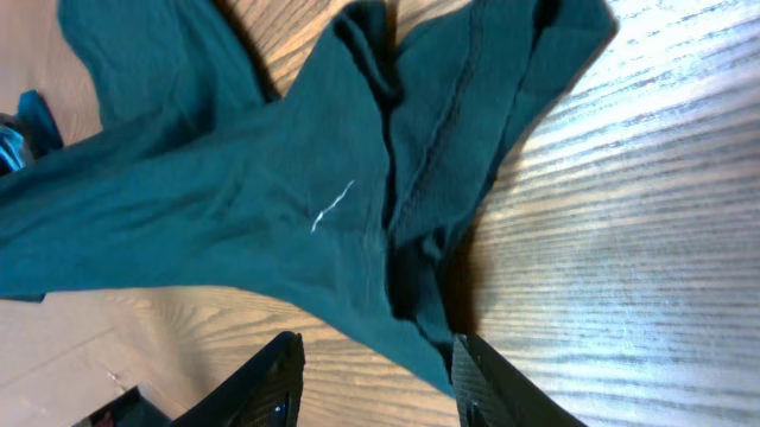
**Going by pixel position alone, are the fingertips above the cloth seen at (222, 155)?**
no

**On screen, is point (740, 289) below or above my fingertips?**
above

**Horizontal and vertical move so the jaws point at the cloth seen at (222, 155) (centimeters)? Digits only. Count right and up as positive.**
-9, +1

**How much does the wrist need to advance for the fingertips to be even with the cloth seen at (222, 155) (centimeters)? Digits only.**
15

